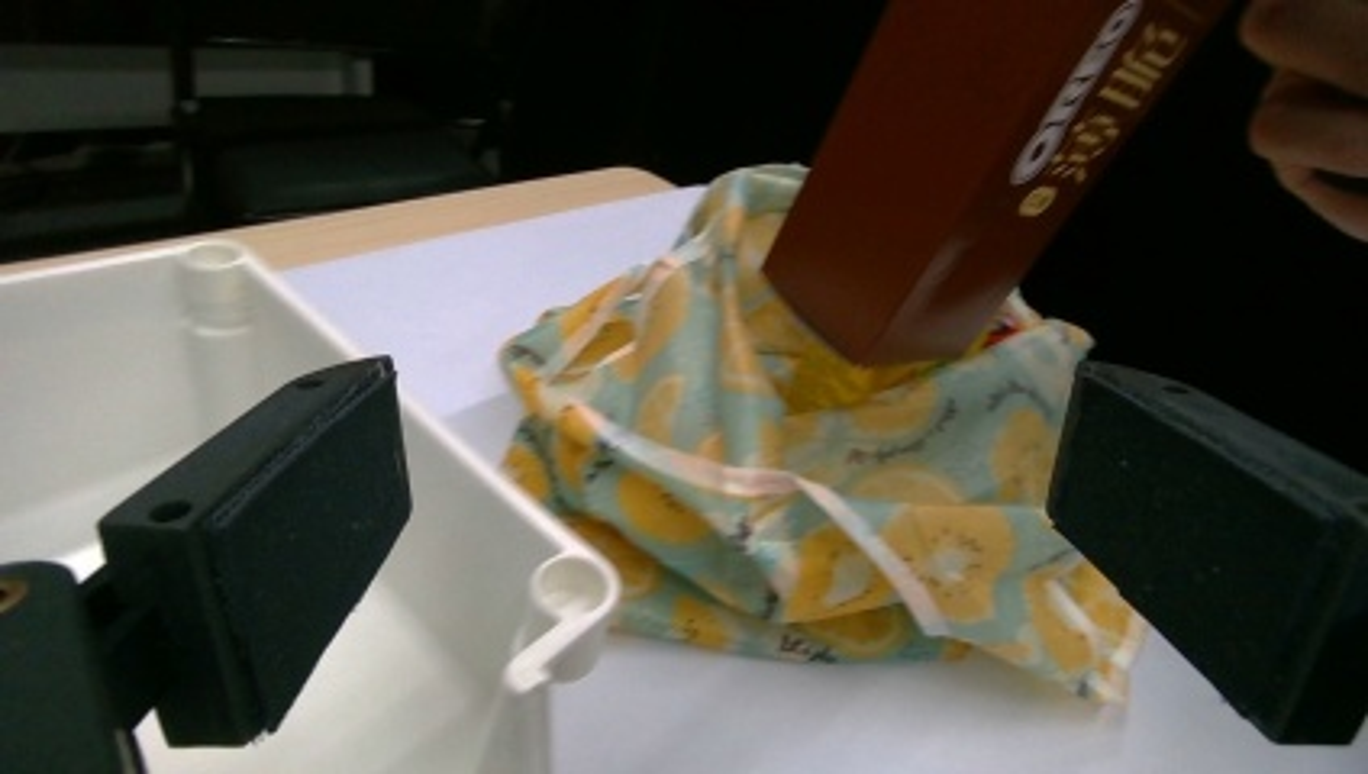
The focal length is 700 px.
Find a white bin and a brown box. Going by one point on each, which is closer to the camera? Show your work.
White bin: at (153, 340), depth ≈ 22.8 cm
Brown box: at (1005, 88), depth ≈ 16.1 cm
Comparison: 16.1 < 22.8
Closer: brown box
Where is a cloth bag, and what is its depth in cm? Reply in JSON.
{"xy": [801, 491], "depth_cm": 21.2}
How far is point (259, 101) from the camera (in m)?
1.097
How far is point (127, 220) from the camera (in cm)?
149.7
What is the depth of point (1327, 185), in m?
0.211
